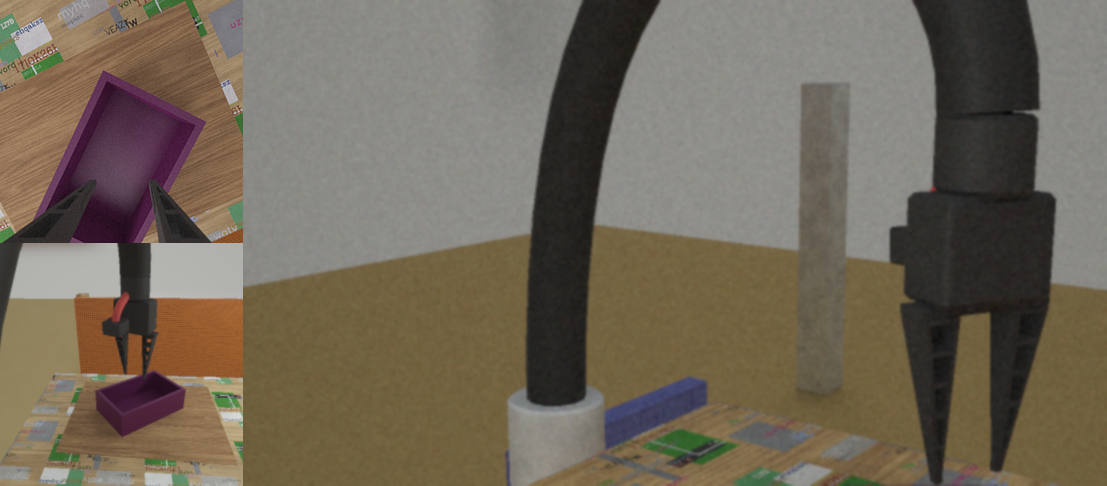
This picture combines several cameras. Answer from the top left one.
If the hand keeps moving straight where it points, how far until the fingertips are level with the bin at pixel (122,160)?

8.7 centimeters.

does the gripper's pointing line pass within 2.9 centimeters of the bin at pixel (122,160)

Yes.

